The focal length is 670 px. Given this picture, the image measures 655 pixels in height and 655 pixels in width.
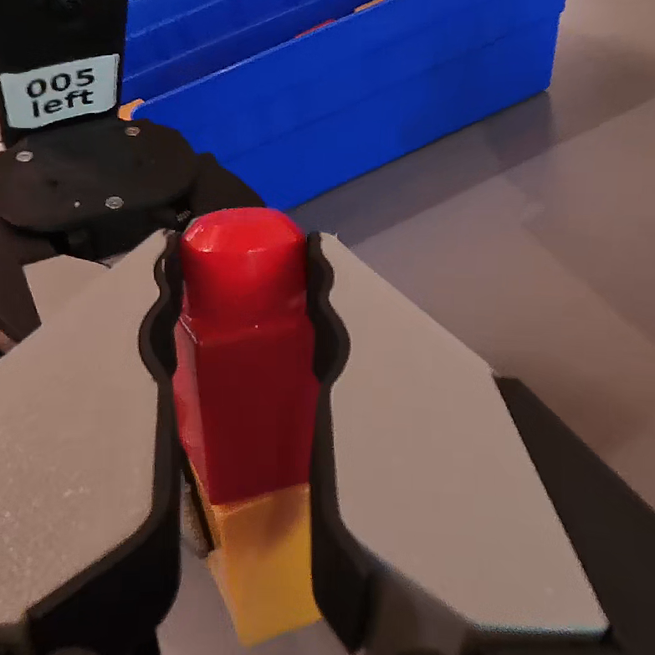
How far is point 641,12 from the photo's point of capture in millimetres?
524

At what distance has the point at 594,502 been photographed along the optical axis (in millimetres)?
81

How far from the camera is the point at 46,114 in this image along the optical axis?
0.23 m

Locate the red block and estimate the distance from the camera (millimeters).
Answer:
(247,380), 141 millimeters

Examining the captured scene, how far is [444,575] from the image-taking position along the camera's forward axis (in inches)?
2.79

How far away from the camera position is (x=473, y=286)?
0.34 meters

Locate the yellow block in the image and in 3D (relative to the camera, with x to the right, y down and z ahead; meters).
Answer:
[264,571], at (-0.016, 0.056, 0.158)

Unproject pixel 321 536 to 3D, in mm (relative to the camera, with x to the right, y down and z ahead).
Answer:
(-1, 23, 76)

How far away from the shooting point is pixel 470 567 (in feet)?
0.24

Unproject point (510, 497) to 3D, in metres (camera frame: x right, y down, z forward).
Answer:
(0.020, 0.019, 0.080)

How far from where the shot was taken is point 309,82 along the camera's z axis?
14.26 inches

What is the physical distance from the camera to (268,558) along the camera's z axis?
6.18 inches
